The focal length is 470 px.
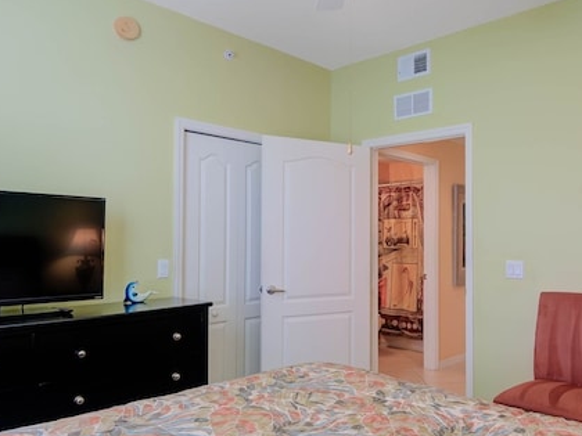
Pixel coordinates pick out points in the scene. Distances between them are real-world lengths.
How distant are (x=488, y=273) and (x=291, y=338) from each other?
1.49m

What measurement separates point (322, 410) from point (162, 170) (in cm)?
209

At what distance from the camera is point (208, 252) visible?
3.39 m

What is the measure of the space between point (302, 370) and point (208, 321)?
1.21m

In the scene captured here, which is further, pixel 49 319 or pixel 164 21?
pixel 164 21

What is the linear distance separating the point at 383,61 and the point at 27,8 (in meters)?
2.44

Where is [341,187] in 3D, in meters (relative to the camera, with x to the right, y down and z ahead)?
(0.41, -0.24, 3.75)

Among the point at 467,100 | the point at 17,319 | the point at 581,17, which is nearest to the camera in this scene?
the point at 17,319

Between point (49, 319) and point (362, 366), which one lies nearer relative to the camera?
point (49, 319)

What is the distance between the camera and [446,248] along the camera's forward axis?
494 cm

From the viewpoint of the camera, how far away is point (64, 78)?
2.80 m

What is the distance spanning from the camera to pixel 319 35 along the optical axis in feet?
11.6

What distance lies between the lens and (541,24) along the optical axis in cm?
297

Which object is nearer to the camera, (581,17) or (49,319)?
(49,319)

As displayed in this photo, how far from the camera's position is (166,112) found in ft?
10.5

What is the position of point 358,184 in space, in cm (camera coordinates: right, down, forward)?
(56, -27, 383)

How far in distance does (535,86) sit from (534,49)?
25cm

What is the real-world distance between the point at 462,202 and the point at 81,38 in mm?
3984

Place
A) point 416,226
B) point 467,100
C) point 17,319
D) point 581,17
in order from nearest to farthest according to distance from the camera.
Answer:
point 17,319 → point 581,17 → point 467,100 → point 416,226

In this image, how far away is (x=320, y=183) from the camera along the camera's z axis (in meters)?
3.66

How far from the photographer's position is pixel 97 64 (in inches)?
115

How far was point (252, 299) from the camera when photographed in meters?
3.63

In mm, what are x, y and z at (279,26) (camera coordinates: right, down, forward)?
(-71, -1337, 3407)
